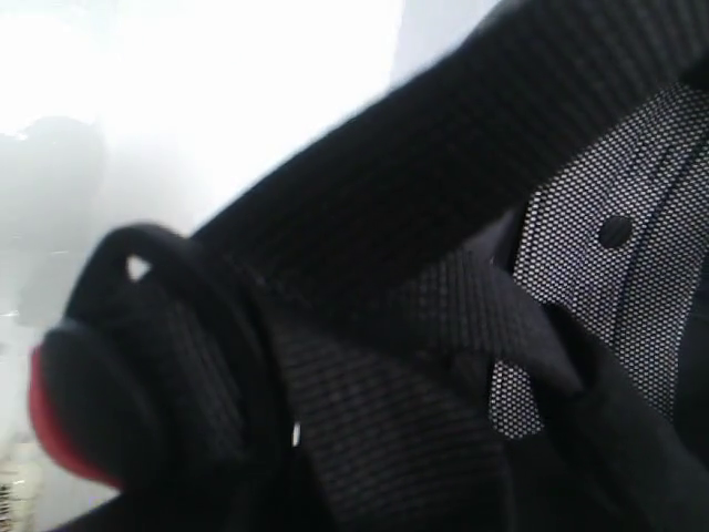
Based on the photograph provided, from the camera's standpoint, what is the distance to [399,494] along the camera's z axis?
0.07 meters

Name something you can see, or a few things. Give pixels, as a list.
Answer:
- wide black strap (365, 221)
- black helmet (598, 221)

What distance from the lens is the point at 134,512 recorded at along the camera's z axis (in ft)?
0.20

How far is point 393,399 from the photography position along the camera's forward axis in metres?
0.07

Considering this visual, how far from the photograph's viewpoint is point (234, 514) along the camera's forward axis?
2.43 inches

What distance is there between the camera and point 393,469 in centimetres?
7.1

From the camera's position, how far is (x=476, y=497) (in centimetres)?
6.6

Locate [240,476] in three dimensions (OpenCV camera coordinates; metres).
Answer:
(-0.014, 0.029, 0.070)

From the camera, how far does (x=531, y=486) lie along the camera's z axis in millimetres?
69

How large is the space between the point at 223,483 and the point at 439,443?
0.092 ft

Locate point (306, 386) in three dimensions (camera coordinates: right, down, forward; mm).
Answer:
(-6, 18, 69)

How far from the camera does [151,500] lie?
0.212ft
